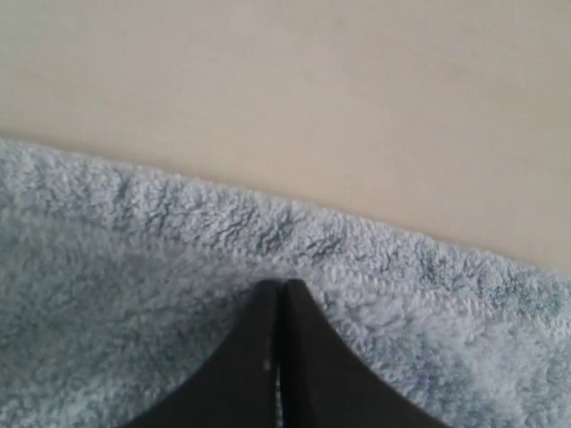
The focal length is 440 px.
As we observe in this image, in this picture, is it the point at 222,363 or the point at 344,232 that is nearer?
the point at 222,363

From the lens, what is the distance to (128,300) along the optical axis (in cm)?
10.9

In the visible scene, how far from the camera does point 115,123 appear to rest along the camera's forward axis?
118 millimetres

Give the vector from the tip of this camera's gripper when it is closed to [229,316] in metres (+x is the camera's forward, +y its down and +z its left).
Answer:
(-0.006, -0.001, 0.014)

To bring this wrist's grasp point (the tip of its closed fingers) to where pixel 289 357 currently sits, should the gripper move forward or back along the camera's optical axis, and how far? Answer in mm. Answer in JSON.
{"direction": "back", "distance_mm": 29}

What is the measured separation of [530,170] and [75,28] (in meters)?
0.14

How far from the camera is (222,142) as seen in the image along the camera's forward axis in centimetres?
12.4

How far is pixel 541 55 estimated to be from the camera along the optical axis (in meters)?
0.15

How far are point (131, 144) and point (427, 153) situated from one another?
0.09 metres

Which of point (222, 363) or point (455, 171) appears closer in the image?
point (222, 363)

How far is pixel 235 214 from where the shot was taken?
4.65 inches

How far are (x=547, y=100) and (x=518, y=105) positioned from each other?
0.040 feet

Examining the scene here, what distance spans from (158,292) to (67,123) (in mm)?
50

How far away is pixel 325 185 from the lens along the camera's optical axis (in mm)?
129

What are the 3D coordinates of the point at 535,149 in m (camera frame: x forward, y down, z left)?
(0.147, -0.016, -0.083)

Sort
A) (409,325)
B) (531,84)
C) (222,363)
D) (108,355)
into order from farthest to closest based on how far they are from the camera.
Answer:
(531,84), (409,325), (108,355), (222,363)

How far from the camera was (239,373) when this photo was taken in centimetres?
7.4

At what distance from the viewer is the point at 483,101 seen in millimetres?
145

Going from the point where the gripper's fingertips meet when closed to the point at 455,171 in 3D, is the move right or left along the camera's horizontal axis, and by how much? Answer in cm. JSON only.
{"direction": "right", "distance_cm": 5.4}

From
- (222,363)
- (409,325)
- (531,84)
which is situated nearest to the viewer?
(222,363)

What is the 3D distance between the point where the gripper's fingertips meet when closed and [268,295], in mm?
18

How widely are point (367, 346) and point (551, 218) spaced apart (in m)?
0.07

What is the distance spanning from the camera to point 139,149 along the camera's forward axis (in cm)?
11.9

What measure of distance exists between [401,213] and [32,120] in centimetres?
10.5

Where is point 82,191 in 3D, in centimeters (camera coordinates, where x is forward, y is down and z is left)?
(11.1, -0.1, 5.1)

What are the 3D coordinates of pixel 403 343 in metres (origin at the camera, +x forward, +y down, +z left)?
(0.127, 0.042, -0.034)

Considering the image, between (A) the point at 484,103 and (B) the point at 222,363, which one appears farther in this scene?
(A) the point at 484,103
